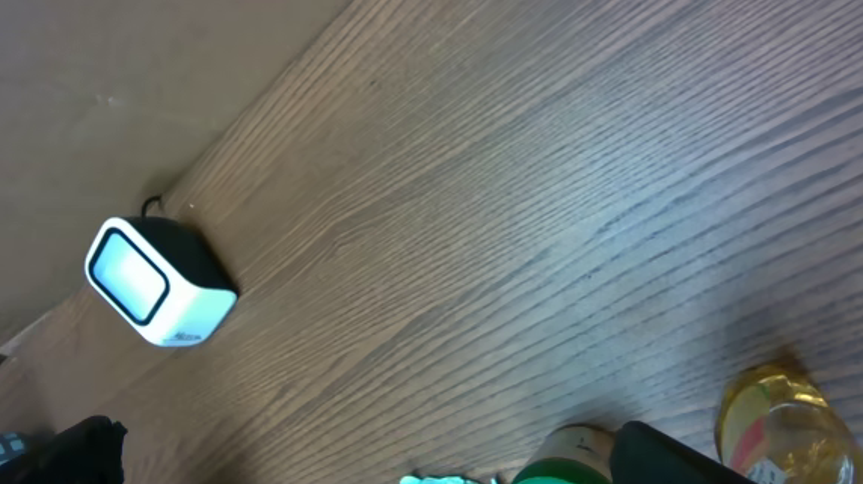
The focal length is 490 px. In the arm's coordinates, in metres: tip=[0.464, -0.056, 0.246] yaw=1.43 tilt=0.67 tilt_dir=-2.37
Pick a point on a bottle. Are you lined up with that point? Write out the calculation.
Bottle: pixel (783, 439)
Where the gripper would land if lowered straight down: (590, 309)
Offset right in the image ≈ 0.087 m
Offset up in the image ≈ -0.040 m
Image right, in the arm's axes = (cos(yaw), sin(yaw)) = (cos(1.43), sin(1.43)) = (0.140, 0.990)
Image up, in the arm's axes = (-sin(yaw), cos(yaw)) = (-0.990, 0.140)
Move = offset right × image right + offset up × image up = 0.087 × (0.140, 0.990) + (-0.040) × (-0.990, 0.140) = (0.052, 0.081) m
Target = tip + move = (0.464, -0.056) + (0.052, 0.081) = (0.516, 0.025) m
Length of the move = √(0.052² + 0.081²) = 0.096 m
Lined up (within 0.02 m)? 0.096 ≥ 0.02, so no
